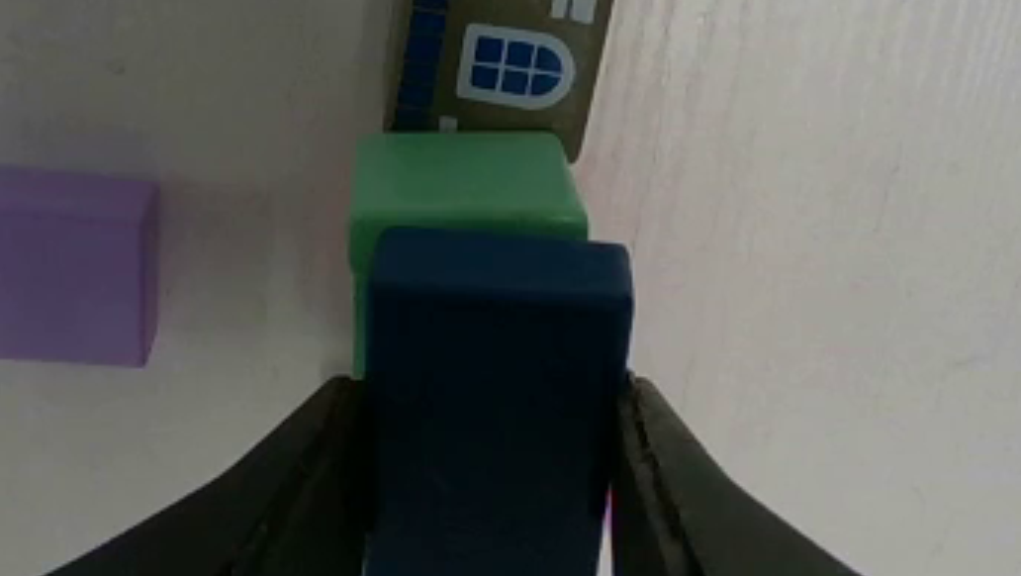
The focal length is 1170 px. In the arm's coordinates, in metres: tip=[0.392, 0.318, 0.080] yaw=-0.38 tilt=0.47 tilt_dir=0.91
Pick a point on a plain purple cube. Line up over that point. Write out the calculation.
Plain purple cube: pixel (54, 250)
Spot straight below the gripper: (491, 399)
Gap right in the image ≈ -0.066 m
Gap up in the image ≈ 0.002 m
Image right, in the arm's axes = (cos(yaw), sin(yaw)) = (cos(-0.38), sin(-0.38)) = (0.929, -0.371)
Image up, in the arm's axes = (-sin(yaw), cos(yaw)) = (0.371, 0.929)
Move = gap right · image right + gap up · image up = -0.066 · (0.929, -0.371) + 0.002 · (0.371, 0.929) = (-0.061, 0.026) m
New position = tip + move = (0.392, 0.318) + (-0.061, 0.026) = (0.331, 0.344) m
Length of the move = √((-0.061)² + 0.026²) = 0.066 m
Lined up to begin with (within 0.02 m)? 0.066 ≥ 0.02, so no
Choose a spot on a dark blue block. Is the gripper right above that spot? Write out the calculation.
Dark blue block: pixel (497, 334)
Spot straight below the gripper: (491, 399)
Gap right in the image ≈ -0.001 m
Gap up in the image ≈ 0.015 m
Image right, in the arm's axes = (cos(yaw), sin(yaw)) = (cos(-0.38), sin(-0.38)) = (0.929, -0.371)
Image up, in the arm's axes = (-sin(yaw), cos(yaw)) = (0.371, 0.929)
Move = gap right · image right + gap up · image up = -0.001 · (0.929, -0.371) + 0.015 · (0.371, 0.929) = (0.005, 0.014) m
New position = tip + move = (0.392, 0.318) + (0.005, 0.014) = (0.397, 0.332) m
Length of the move = √(0.005² + 0.014²) = 0.015 m
Lined up (within 0.02 m)? 0.015 < 0.02, so yes
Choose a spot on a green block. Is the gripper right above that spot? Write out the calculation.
Green block: pixel (417, 179)
Spot straight below the gripper: (491, 399)
Gap right in the image ≈ -0.008 m
Gap up in the image ≈ 0.024 m
Image right, in the arm's axes = (cos(yaw), sin(yaw)) = (cos(-0.38), sin(-0.38)) = (0.929, -0.371)
Image up, in the arm's axes = (-sin(yaw), cos(yaw)) = (0.371, 0.929)
Move = gap right · image right + gap up · image up = -0.008 · (0.929, -0.371) + 0.024 · (0.371, 0.929) = (0.001, 0.025) m
New position = tip + move = (0.392, 0.318) + (0.001, 0.025) = (0.393, 0.343) m
Length of the move = √(0.001² + 0.025²) = 0.025 m
Lined up (within 0.02 m)? 0.025 ≥ 0.02, so no
